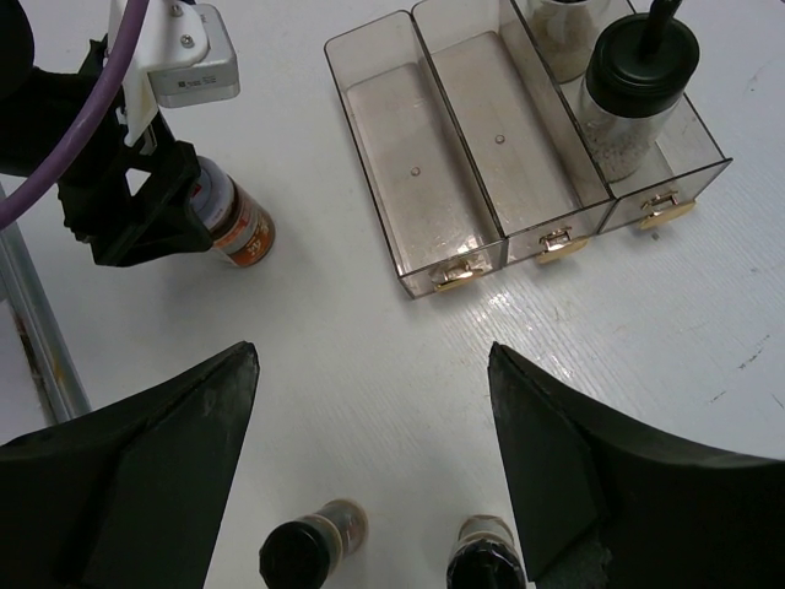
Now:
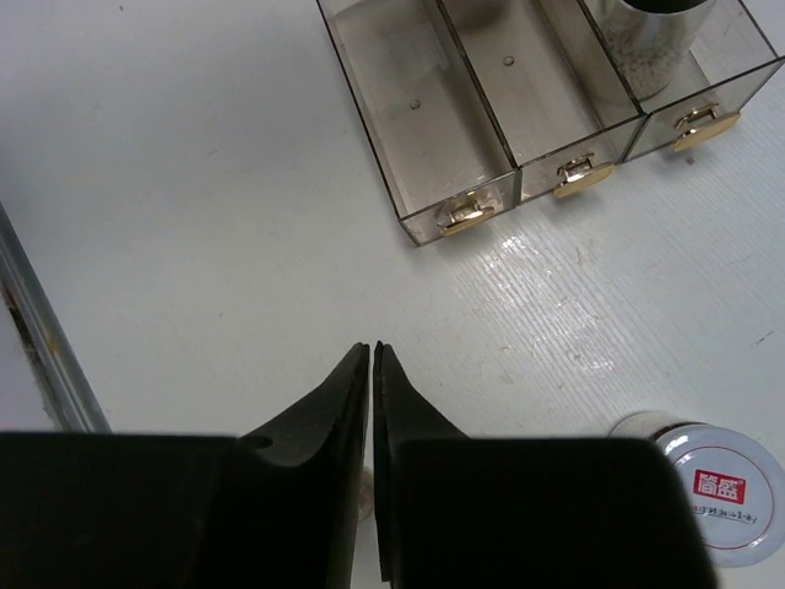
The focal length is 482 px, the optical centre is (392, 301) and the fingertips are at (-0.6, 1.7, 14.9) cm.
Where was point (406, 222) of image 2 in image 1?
[404, 279]
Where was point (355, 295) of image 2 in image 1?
[353, 340]
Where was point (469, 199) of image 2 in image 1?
[461, 261]
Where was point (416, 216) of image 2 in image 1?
[413, 274]
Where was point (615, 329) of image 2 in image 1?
[587, 383]
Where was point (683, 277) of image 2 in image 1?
[648, 339]
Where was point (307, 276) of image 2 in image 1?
[310, 321]
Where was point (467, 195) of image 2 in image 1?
[460, 259]
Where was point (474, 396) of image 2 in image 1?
[458, 439]
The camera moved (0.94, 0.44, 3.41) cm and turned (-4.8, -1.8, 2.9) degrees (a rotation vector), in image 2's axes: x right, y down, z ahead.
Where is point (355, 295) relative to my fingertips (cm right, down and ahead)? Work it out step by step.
Match in image 1: (353, 340)
Lens distortion: small, but the shift is too small to rely on once the turn is undone
Estimated depth ≈ 36.9 cm
Right of the camera = (x − centre x) × depth / focal length = (355 − 392) × 36.9 / 482 = -2.8 cm
Down from the camera = (y − centre y) × depth / focal length = (295 − 301) × 36.9 / 482 = -0.5 cm
Offset = (right, down, depth) − fingertips = (-2.8, -0.5, 36.9) − (-0.6, 1.7, 14.9) = (-2.2, -2.2, 22.0) cm
Between the fingers? no
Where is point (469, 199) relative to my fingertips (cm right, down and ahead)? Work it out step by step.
Match in image 1: (461, 261)
Lens distortion: small
With the camera's turn undone = (461, 261) rotated by (4.8, 1.8, -2.9) degrees = (474, 216)
Shift in y = 216 − 199 = 17 px
Pixels from centre = 216 − 301 = -85 px
Depth = (focal length × move down − pixels from centre × move ahead) / shift = (482 × 0.44 − (-85) × 3.41) / 17 = (212.08 − (-289.85)) / 17 = 501.93 / 17 = 29.5 cm
Right of the camera = (x − centre x) × depth / focal length = (469 − 392) × 29.5 / 482 = 4.7 cm
Down from the camera = (y − centre y) × depth / focal length = (199 − 301) × 29.5 / 482 = -6.2 cm
Offset = (right, down, depth) − fingertips = (4.7, -6.2, 29.5) − (-0.6, 1.7, 14.9) = (5.3, -7.9, 14.6) cm
Between the fingers? no
